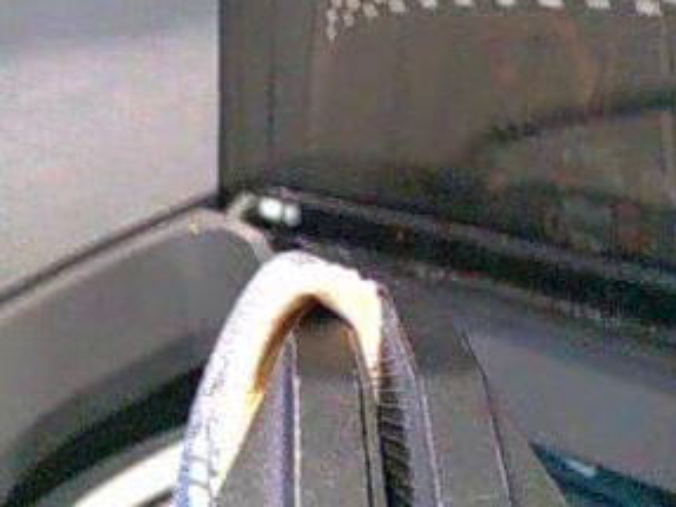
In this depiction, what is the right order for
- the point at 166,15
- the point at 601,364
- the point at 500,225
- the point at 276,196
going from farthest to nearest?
the point at 166,15 → the point at 276,196 → the point at 500,225 → the point at 601,364

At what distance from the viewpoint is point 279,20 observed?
1.793ft

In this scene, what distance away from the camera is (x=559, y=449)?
1.598ft

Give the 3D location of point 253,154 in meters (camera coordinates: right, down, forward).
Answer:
(-0.053, -0.062, 0.585)

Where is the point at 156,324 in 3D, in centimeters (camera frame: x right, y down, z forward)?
(-10.6, 4.1, 55.3)

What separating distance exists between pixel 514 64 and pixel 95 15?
0.366 meters

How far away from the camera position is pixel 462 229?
0.497 metres

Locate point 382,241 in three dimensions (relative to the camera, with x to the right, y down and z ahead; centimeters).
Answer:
(2.4, -0.7, 52.8)

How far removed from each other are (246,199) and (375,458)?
1.670ft

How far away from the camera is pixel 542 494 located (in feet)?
0.251

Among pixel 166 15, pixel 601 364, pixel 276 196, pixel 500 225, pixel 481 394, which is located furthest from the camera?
pixel 166 15

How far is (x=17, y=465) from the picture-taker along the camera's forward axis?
18.84 inches

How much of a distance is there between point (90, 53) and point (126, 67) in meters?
0.036

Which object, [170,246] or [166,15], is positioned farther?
[166,15]

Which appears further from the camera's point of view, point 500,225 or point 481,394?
point 500,225

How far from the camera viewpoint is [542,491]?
7.7cm

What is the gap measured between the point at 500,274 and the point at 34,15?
394 mm

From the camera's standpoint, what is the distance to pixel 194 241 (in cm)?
56.3

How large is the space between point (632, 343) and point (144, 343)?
0.266 m

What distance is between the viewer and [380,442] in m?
0.083

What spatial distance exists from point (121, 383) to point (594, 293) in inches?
10.31

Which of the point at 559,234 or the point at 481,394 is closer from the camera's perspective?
the point at 481,394

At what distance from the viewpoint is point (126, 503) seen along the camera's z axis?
542 mm
